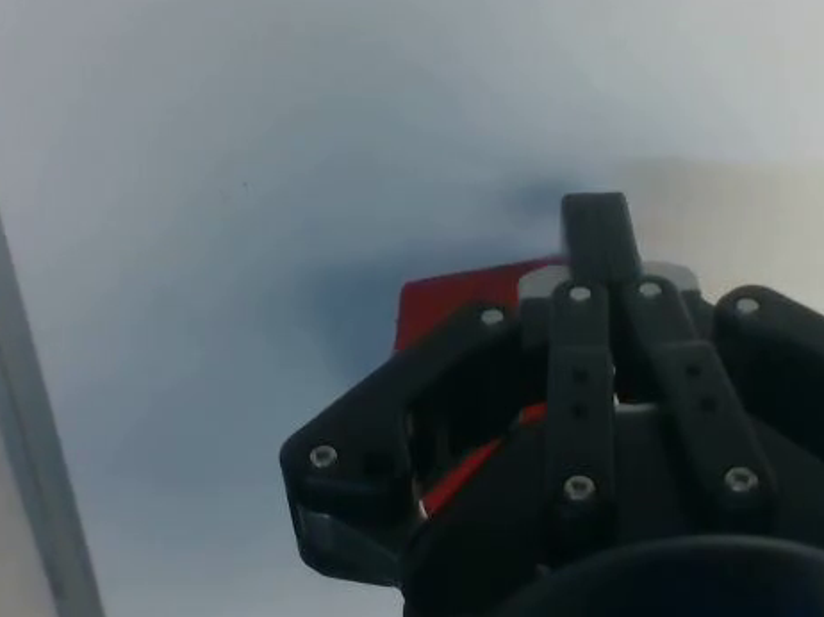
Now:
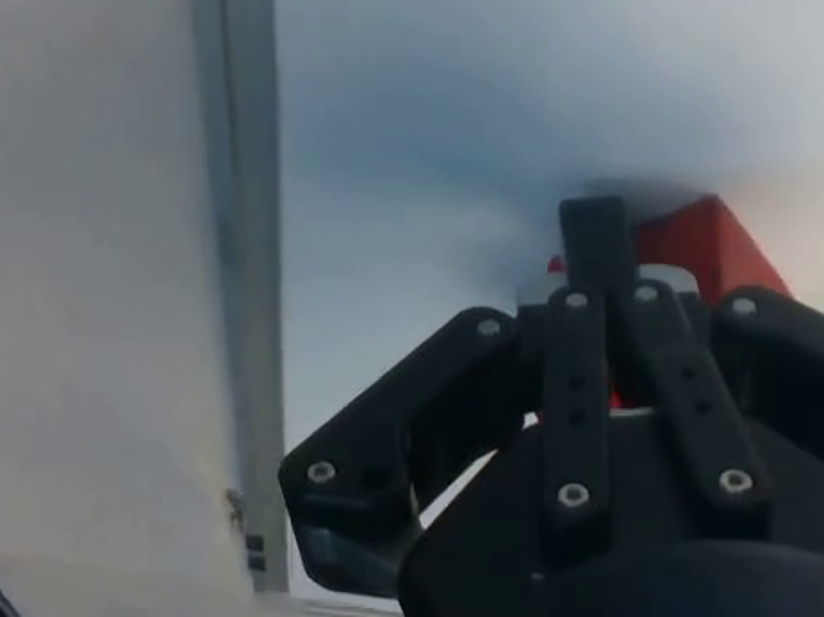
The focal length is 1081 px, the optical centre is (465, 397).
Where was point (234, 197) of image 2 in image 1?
[63, 545]
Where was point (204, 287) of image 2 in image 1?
out of view
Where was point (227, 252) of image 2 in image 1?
[66, 588]
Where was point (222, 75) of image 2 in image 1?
[39, 460]
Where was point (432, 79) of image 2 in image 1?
[184, 449]
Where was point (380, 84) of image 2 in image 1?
[149, 456]
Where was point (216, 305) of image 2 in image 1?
out of view
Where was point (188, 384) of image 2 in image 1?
out of view
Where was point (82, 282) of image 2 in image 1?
out of view
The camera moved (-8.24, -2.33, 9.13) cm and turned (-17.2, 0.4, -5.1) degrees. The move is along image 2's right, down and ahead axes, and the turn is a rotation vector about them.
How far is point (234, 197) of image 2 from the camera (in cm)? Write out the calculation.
Same point in image 1: (63, 545)
Lens distortion: small
Without the rotation = (63, 545) rotated by (17.2, -0.4, 5.1) degrees = (54, 181)
Shift in x = 54 − 234 = -180 px
Pixels from centre = 54 − 465 = -411 px
Depth = (focal length × move right − pixels from centre × move ahead) ÷ shift = (1081 × (-8.24) − (-411) × 9.13) ÷ (-180) = (-8907.44 − (-3752.43)) ÷ (-180) = -5155.01 ÷ (-180) = 28.6 cm
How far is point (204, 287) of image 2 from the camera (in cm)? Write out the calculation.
Same point in image 1: out of view, so can't triangulate
Depth by eye ≈ 33.4 cm
